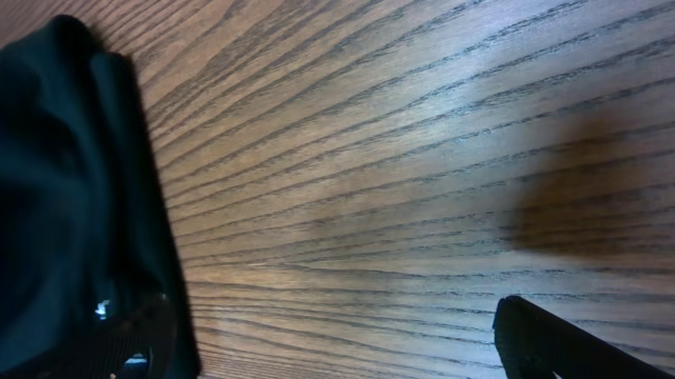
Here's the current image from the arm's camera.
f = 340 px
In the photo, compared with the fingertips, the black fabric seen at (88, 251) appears higher.
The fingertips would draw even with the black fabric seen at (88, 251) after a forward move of 10 cm.
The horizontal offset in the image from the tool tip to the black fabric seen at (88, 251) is 15 cm left.
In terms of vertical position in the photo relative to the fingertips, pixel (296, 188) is further up.
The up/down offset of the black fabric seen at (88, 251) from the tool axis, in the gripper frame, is 5 cm down.
